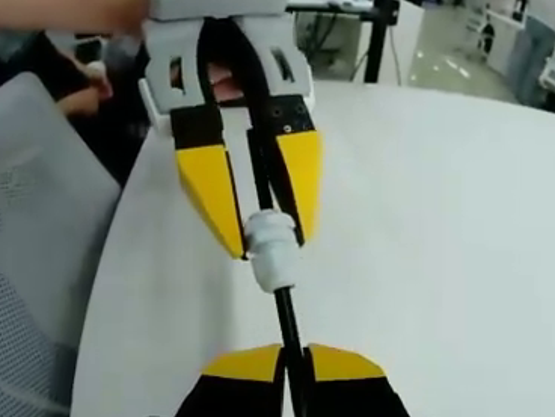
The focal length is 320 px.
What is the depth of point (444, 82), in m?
2.832
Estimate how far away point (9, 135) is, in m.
0.196
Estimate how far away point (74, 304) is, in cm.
21.9
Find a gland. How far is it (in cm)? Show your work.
Location: (269, 242)
Opposite edges: (263, 210), (281, 288)
Apparent span = sqrt((281 - 263)**2 + (288 - 210)**2) = 80 px
True span ~ 3.2 cm
Distance from the camera = focal length * true span / apparent span = 320 * 3.2 / 80 = 12.8 cm
